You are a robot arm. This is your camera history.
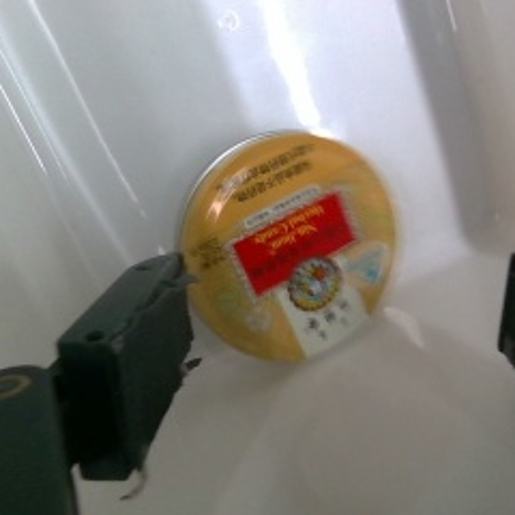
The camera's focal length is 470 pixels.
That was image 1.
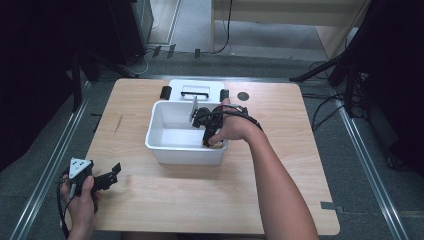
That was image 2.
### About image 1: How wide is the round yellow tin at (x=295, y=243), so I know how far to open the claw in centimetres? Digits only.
7.6

